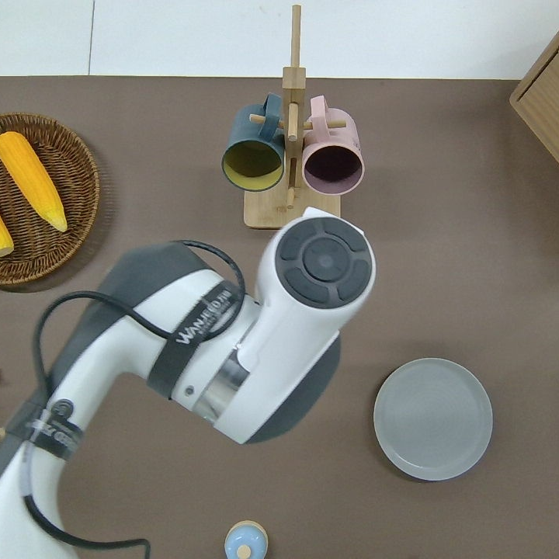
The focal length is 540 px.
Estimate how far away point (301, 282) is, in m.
0.35
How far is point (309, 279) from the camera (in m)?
0.35
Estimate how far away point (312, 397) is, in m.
0.39
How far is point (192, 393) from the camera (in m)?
0.38
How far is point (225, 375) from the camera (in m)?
0.37
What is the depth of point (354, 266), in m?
0.36
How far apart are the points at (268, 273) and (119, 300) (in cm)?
10.4
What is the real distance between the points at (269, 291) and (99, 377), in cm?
13.0
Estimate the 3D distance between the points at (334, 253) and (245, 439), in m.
0.15
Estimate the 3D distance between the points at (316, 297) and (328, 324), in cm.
2.3
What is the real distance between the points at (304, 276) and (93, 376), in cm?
15.8
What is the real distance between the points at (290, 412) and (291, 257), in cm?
11.1
